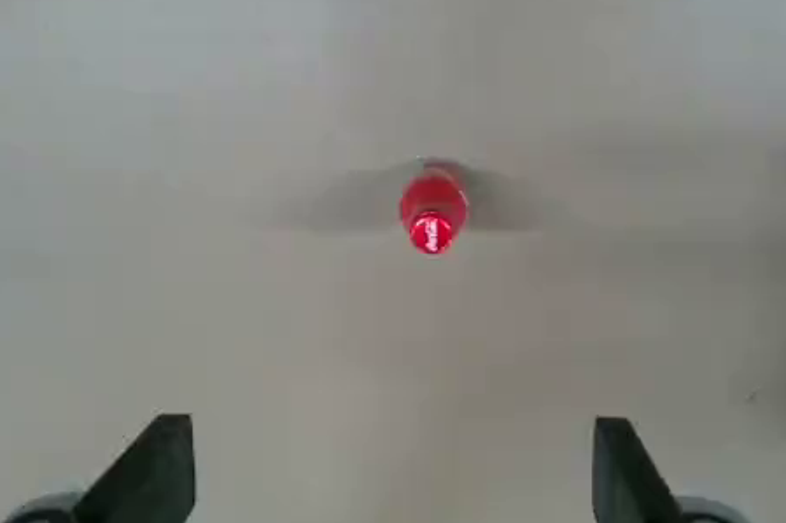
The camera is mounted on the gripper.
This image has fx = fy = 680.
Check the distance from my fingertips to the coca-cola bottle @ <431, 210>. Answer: 315 mm
